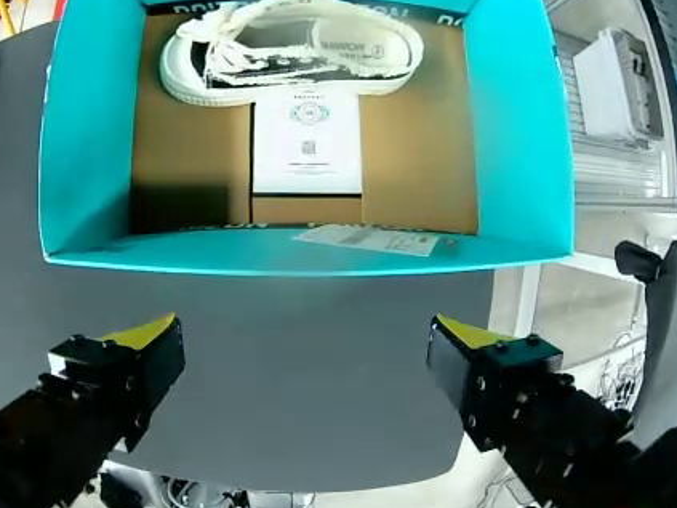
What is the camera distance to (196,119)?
314mm

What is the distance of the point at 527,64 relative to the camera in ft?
0.761

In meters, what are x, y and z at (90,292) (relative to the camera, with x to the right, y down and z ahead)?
(-0.303, 0.060, 0.335)

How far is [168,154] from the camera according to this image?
1.038 ft

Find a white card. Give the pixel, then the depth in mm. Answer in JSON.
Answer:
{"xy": [308, 137], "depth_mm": 333}

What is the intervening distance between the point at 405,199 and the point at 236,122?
0.645ft

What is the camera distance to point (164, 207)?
0.325 metres

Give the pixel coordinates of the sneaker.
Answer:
[293, 47]

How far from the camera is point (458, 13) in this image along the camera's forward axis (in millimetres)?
295

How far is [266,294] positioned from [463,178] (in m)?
0.249

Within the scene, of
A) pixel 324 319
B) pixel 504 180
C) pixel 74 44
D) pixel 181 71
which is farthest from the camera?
pixel 324 319

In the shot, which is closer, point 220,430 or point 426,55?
point 426,55

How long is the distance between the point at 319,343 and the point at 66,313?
335 mm

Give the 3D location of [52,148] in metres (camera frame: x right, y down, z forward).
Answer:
(-0.213, -0.070, 0.174)

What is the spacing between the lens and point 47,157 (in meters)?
0.170

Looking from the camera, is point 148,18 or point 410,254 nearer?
point 410,254

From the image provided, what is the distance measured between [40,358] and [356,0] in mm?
642

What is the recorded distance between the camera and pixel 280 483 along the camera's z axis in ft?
1.325

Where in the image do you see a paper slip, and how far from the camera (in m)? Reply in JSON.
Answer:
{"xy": [372, 239], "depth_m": 0.267}

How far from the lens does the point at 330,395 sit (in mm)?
383
